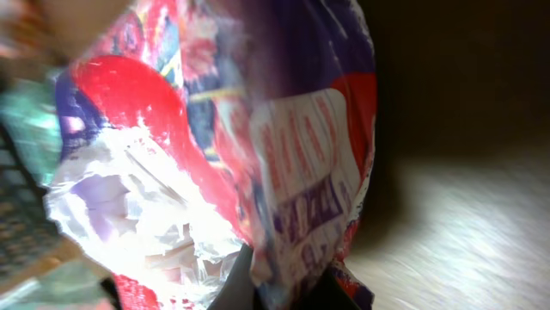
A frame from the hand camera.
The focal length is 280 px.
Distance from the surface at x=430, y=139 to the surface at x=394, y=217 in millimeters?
32 mm
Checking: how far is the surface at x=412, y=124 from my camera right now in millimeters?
83 mm
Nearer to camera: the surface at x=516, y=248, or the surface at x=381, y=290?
the surface at x=516, y=248
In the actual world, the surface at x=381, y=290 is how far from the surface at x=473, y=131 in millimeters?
76 mm
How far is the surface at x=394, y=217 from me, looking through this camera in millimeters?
99 mm
